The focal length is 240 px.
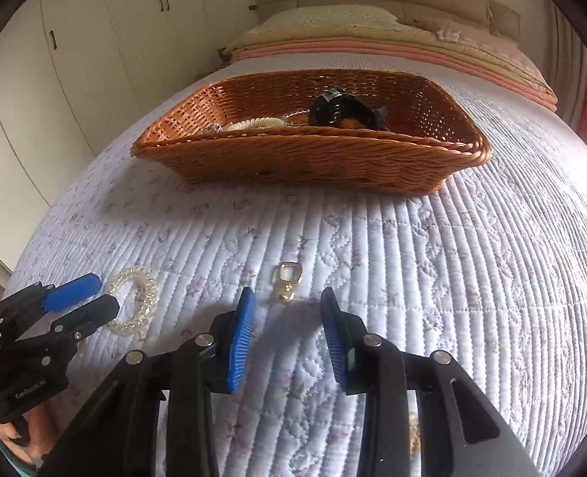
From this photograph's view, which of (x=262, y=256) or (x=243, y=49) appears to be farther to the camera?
(x=243, y=49)

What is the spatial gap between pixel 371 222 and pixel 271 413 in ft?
0.439

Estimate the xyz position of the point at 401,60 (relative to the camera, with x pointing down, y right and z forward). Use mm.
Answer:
(-679, 417, 646)

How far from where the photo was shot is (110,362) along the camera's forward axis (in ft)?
0.356

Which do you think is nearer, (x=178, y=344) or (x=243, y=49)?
(x=178, y=344)

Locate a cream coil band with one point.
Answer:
(257, 124)

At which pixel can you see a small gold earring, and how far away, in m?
(286,283), 0.137 m

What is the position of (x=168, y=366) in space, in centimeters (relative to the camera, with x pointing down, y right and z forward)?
(4.3, -4.2, 6.3)

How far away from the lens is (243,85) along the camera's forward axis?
25.9 centimetres

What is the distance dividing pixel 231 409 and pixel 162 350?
56 millimetres

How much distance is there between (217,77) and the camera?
611 mm

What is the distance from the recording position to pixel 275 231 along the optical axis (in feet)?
0.535

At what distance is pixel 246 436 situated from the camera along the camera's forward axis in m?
0.084

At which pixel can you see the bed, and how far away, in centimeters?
(322, 225), 16.2 centimeters

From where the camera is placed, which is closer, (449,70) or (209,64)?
(449,70)

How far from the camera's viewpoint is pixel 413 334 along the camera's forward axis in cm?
10.7

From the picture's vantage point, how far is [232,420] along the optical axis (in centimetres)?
9.0

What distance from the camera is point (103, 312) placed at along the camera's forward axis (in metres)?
0.113

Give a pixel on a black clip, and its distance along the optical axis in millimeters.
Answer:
(334,107), 175 millimeters

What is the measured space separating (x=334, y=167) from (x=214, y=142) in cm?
8.1

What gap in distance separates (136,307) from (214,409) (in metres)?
0.089
